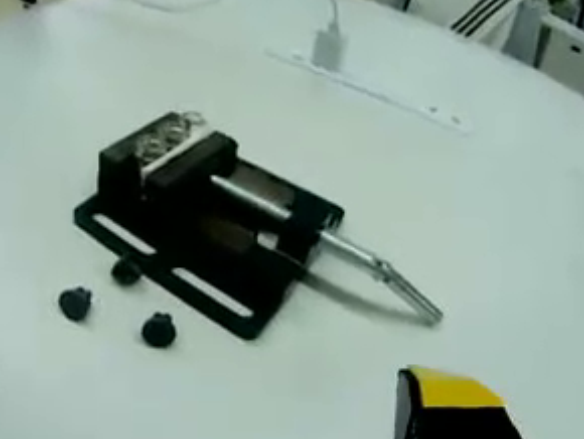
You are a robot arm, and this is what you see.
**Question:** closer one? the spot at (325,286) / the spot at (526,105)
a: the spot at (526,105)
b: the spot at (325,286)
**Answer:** b: the spot at (325,286)

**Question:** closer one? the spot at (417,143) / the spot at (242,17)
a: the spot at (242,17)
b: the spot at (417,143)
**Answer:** b: the spot at (417,143)

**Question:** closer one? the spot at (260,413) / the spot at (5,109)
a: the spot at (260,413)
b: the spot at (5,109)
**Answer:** a: the spot at (260,413)

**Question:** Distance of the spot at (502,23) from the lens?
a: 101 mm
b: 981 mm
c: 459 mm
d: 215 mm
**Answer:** b: 981 mm

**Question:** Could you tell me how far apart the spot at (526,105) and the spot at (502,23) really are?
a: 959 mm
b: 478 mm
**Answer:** b: 478 mm

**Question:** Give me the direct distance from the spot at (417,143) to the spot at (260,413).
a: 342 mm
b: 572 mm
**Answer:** a: 342 mm

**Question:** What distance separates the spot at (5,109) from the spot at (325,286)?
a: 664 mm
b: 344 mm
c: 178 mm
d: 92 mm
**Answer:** b: 344 mm

